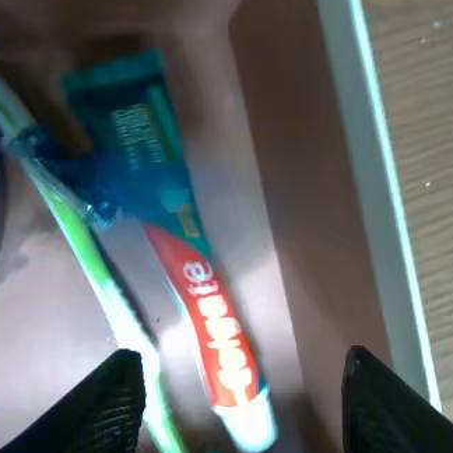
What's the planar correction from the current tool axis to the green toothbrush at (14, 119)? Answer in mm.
71 mm left / 33 mm up
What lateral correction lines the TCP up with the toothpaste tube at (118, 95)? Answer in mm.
37 mm left
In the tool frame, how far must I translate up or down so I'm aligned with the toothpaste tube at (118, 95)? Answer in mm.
40 mm up
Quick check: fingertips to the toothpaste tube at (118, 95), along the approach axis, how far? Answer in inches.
3.3 in
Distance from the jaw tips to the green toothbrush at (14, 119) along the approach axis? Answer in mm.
78 mm
